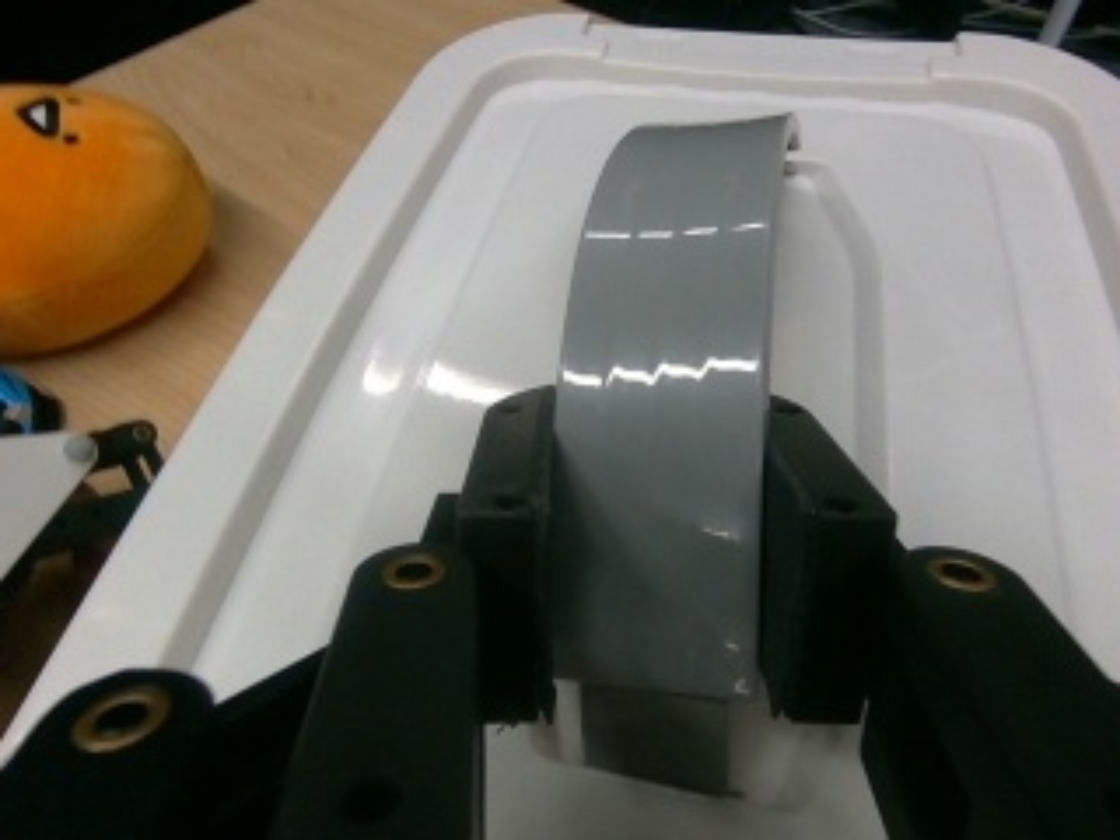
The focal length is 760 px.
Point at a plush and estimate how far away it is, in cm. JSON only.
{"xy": [8, 211], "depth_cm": 28.9}
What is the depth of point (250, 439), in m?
0.121
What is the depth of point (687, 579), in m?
0.092
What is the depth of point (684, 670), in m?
0.092
